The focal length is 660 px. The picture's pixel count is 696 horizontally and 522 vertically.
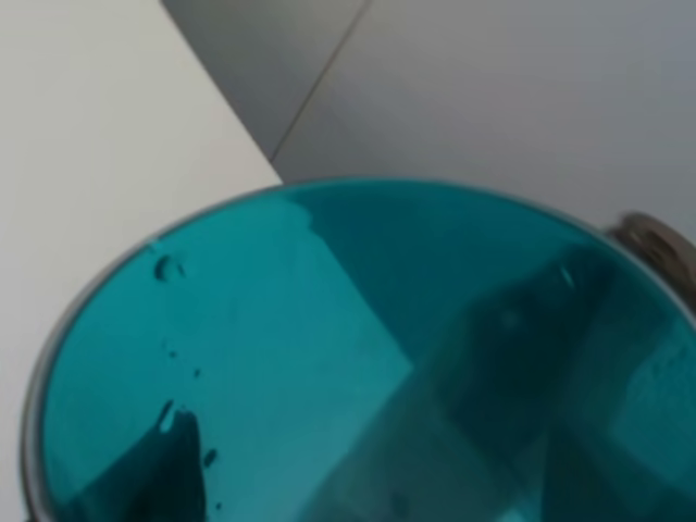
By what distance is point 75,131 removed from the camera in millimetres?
394

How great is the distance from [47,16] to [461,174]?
32.3 cm

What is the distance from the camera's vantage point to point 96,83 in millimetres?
432

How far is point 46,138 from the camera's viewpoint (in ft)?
1.244

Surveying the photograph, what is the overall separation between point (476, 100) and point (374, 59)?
10.6 centimetres

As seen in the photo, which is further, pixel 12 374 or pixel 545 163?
pixel 545 163

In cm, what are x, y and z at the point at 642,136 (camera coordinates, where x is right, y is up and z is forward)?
(19.2, 8.3, 44.1)

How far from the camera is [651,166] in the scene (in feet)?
1.445

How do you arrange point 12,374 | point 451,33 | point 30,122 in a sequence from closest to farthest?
point 12,374 < point 30,122 < point 451,33

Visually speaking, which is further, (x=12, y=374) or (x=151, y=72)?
(x=151, y=72)

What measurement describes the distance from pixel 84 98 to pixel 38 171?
0.253 feet

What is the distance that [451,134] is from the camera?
0.538 metres

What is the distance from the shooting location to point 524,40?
0.482 m

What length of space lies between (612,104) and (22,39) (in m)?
0.387

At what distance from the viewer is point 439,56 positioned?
53.1 centimetres

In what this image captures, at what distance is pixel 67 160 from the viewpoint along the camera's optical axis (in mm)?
376

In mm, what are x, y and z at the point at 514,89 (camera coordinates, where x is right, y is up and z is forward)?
(122, 128, 495)

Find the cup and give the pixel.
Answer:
[326, 359]
